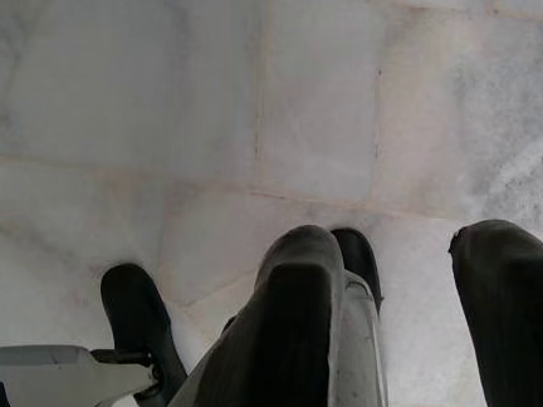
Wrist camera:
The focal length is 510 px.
The z-distance from the camera to the point at (152, 121) is 0.674 metres.
From the look of it, the point at (499, 199) is 0.591 metres from the camera.
From where the picture was taken, the point at (431, 141) is about 0.605 metres away.
In camera coordinates, the point at (290, 28) has a depth of 0.634 metres.
